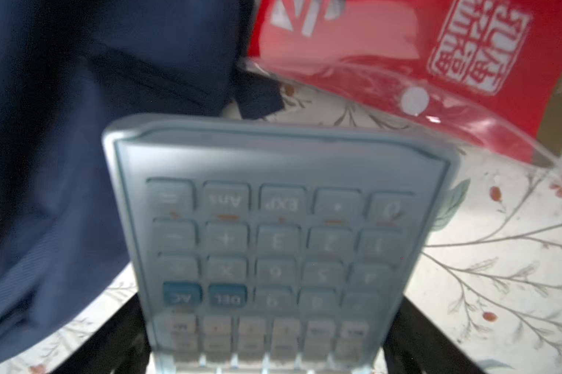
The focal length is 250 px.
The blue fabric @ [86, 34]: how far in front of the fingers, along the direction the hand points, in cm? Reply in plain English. The gripper's remaining advance to be level with the blue fabric @ [86, 34] is 4.5 centimeters.
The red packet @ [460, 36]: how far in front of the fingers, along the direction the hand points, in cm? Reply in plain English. The gripper's remaining advance to be level with the red packet @ [460, 36] is 6.3 centimeters.
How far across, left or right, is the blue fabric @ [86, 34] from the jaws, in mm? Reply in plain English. The side offset from the fingertips to the blue fabric @ [86, 34] works out to 69 millimeters left.
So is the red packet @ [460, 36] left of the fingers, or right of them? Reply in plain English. To bring the tool in line with the red packet @ [460, 36], nudge it right.
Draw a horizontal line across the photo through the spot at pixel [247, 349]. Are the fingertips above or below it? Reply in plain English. In the photo, the fingertips are above the spot at pixel [247, 349].
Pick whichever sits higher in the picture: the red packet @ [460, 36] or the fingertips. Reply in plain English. The red packet @ [460, 36] is higher in the picture.
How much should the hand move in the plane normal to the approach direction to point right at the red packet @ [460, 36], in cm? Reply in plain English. In gripper coordinates, pointing the fingers straight at the red packet @ [460, 36] calls for a shift of 8.9 centimeters right and 8.3 centimeters up.
